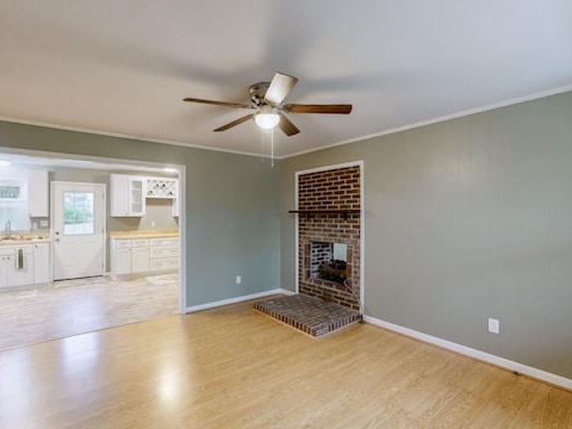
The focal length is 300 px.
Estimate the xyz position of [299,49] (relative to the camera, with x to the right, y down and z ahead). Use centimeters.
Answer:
(7, -99, 180)

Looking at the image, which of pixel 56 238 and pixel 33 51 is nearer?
pixel 33 51

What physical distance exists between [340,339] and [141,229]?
5.32 meters

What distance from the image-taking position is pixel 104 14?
1.41 metres

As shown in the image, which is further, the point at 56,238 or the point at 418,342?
the point at 56,238

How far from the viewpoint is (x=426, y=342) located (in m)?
3.32

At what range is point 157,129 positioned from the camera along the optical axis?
10.9 feet

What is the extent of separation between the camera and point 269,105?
2.19 m

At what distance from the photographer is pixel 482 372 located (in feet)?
9.03

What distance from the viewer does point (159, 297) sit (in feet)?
15.4

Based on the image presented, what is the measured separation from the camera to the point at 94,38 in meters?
1.60

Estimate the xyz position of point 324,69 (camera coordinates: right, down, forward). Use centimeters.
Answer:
(26, -99, 207)

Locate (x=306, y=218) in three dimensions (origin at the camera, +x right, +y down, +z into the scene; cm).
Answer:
(31, 7, 473)

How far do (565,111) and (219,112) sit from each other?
2.88 m

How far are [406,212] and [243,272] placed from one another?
253cm

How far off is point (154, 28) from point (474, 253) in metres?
3.23

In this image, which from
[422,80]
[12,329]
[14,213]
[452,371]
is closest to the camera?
[422,80]

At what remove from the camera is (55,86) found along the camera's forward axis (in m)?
2.17

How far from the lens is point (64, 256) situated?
18.7 feet

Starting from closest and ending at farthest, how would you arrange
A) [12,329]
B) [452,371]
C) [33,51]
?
[33,51]
[452,371]
[12,329]

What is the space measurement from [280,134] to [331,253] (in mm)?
2097

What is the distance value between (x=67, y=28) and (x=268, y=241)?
3.89 m

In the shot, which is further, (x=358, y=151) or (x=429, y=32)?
(x=358, y=151)
